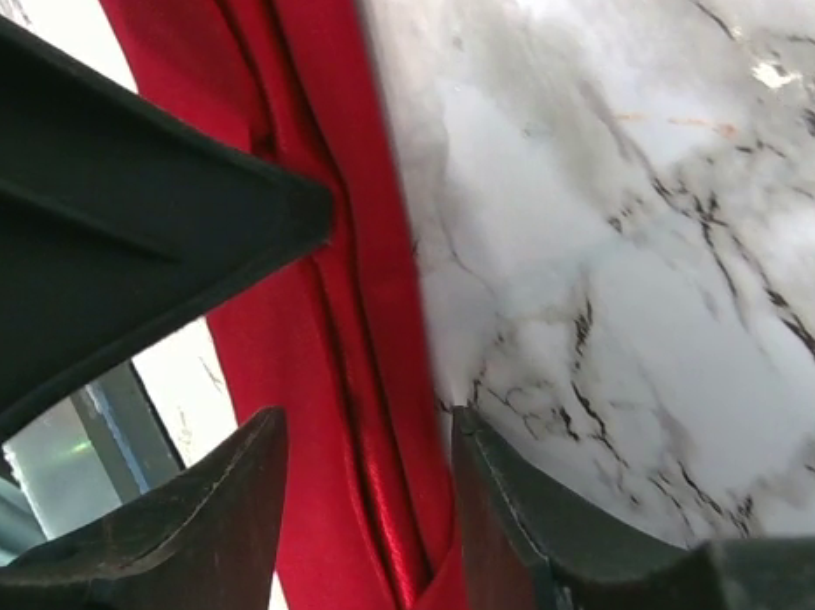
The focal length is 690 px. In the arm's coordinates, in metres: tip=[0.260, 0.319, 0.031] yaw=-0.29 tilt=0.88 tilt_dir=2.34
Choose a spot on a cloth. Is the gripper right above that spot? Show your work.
Cloth: pixel (226, 4)
Going straight down, the gripper lands at: (403, 404)
Offset right in the image ≈ -0.039 m
Offset up in the image ≈ 0.081 m
Image right, in the arm's axes = (cos(yaw), sin(yaw)) = (cos(-0.29), sin(-0.29)) = (0.958, -0.286)
Image up, in the arm's axes = (-sin(yaw), cos(yaw)) = (0.286, 0.958)
Move = offset right · image right + offset up · image up = -0.039 · (0.958, -0.286) + 0.081 · (0.286, 0.958) = (-0.014, 0.089) m
Goal = tip + move = (0.260, 0.319) + (-0.014, 0.089) = (0.246, 0.408) m
Length of the move = √((-0.014)² + 0.089²) = 0.090 m
Lined up (within 0.02 m)? 0.090 ≥ 0.02, so no
